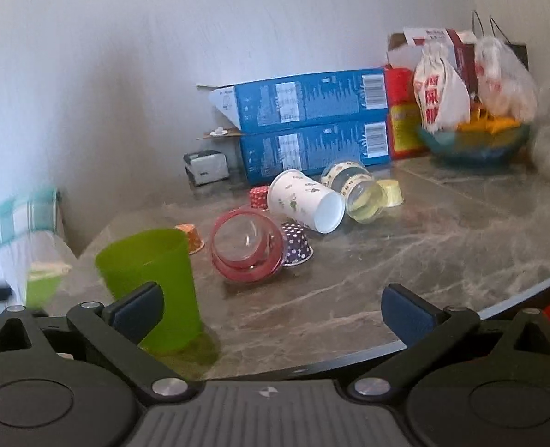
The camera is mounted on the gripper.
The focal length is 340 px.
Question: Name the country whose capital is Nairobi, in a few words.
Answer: Kenya, in East Africa

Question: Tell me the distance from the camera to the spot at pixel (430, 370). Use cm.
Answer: 6.3 cm

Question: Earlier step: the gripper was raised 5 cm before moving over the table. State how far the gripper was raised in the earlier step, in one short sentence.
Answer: The gripper was raised 5 cm.

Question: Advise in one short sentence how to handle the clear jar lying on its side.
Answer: Grip it gently around its body and keep it from rolling.

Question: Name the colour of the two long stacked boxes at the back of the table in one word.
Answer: Blue

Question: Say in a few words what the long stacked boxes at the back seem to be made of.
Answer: Printed cardboard

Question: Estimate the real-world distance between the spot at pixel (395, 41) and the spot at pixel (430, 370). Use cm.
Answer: 96.6 cm

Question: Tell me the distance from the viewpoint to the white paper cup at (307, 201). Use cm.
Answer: 38.5 cm

